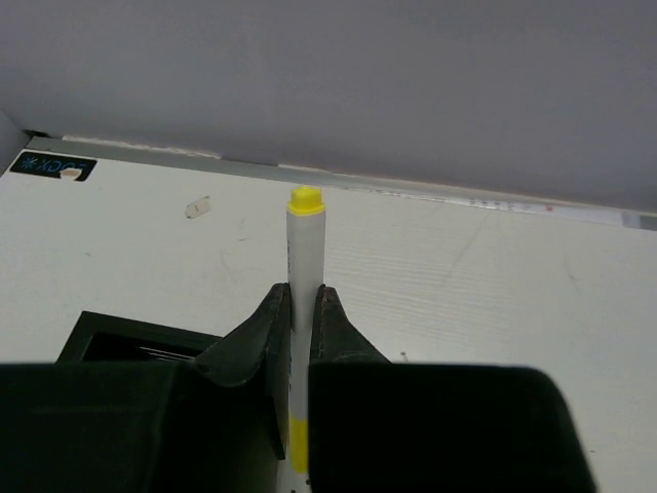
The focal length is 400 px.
### Which of the spot at (116, 237) and the spot at (223, 355) is at the greater distance from the camera? Answer in a sentence.
Comparing the spot at (116, 237) with the spot at (223, 355), the object at greater depth is the spot at (116, 237).

### Which of the spot at (211, 278) and the spot at (519, 95) is at the greater distance from the camera? Answer in a sentence.
Comparing the spot at (211, 278) with the spot at (519, 95), the object at greater depth is the spot at (211, 278).

### The spot at (124, 279) closer than 80 centimetres to the lens? (Y/N)
Y

### distance from camera to the spot at (600, 178)? Answer in a sentence.
The picture puts the spot at (600, 178) at a depth of 39.3 centimetres.

### If you measured straight from the spot at (519, 95) to the spot at (418, 335) with a ruler, what would you get? Answer in a sentence.
A straight line from the spot at (519, 95) to the spot at (418, 335) would be 22.3 centimetres long.

### So how far away from us is the spot at (418, 335) in this picture? Answer in a sentence.
The range from the camera to the spot at (418, 335) is 35.4 centimetres.

